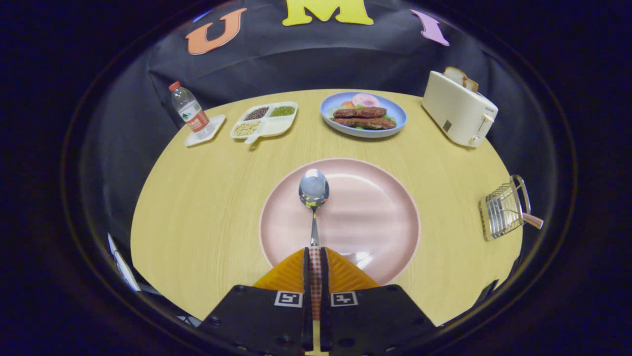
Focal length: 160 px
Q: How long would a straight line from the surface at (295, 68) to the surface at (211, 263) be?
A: 70.8 cm
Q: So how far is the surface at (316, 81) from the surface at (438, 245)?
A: 69.1 cm
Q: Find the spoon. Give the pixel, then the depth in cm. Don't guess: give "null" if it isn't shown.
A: (313, 198), 18.2 cm
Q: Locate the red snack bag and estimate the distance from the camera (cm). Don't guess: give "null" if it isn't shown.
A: null
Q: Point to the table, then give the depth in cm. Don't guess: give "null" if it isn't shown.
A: (207, 198), 23.9 cm
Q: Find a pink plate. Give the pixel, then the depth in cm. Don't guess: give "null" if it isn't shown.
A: (375, 217), 20.1 cm
